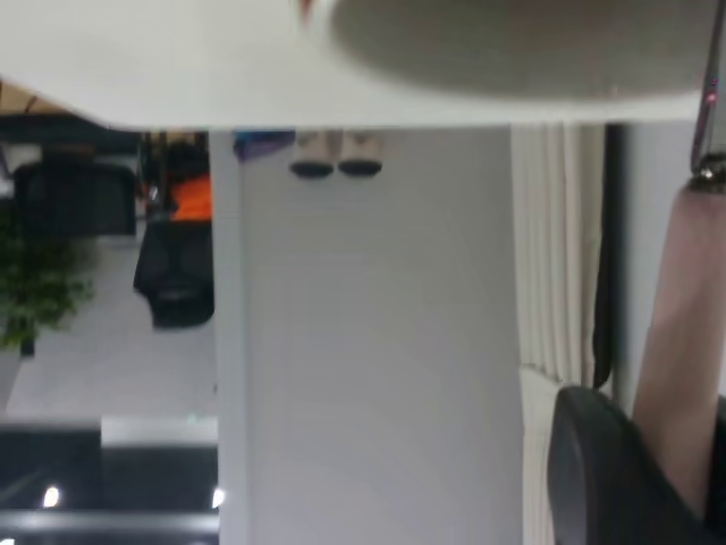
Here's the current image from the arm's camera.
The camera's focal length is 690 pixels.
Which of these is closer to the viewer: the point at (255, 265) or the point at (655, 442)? The point at (655, 442).
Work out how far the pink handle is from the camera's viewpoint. 10 centimeters.
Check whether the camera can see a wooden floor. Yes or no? No.
